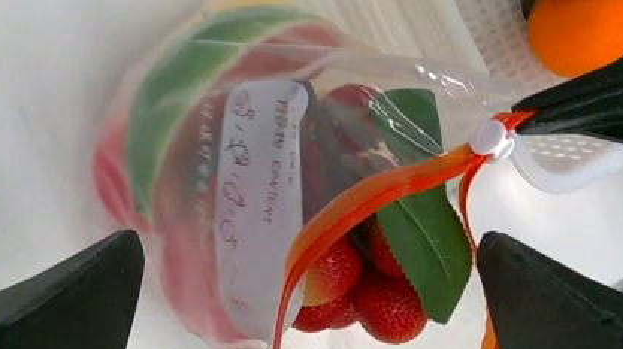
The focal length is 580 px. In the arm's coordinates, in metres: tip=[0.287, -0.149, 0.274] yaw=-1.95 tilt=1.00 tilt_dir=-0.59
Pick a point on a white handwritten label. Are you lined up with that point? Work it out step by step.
White handwritten label: pixel (257, 209)
Going straight down, the gripper lands at: (244, 240)
Offset right in the image ≈ 0.005 m
Offset up in the image ≈ 0.013 m
Image right, in the arm's axes = (cos(yaw), sin(yaw)) = (cos(-1.95), sin(-1.95)) = (-0.370, -0.929)
Image up, in the arm's axes = (-sin(yaw), cos(yaw)) = (0.929, -0.370)
Move = offset right × image right + offset up × image up = 0.005 × (-0.370, -0.929) + 0.013 × (0.929, -0.370) = (0.010, -0.009) m
Target = tip + move = (0.287, -0.149) + (0.010, -0.009) = (0.297, -0.158) m
Length of the move = √(0.010² + (-0.009)²) = 0.013 m
Lined up (within 0.02 m)? 0.013 < 0.02, so yes
